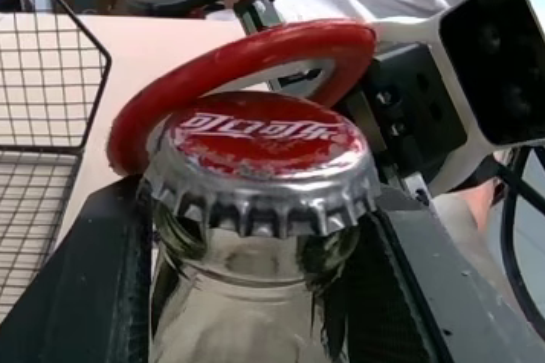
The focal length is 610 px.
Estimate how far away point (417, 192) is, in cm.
17.6
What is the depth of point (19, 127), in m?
0.459
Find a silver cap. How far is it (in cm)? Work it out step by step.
Position in the image: (264, 165)
Endpoints: (152, 159), (375, 170)
Size in the image = sqrt((375 - 152)^2 + (170 - 159)^2) = 223 px
Real size ≈ 2.8 cm
Depth = focal length * real size / size in the image = 610 * 2.8 / 223 = 7.7 cm
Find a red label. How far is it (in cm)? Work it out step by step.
Position in the image: (240, 134)
Endpoints: (168, 134), (361, 134)
Size in the image = 361 - 168 = 193 px
Real size ≈ 2.6 cm
Depth = focal length * real size / size in the image = 610 * 2.6 / 193 = 8.2 cm
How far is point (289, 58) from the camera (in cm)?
9.1
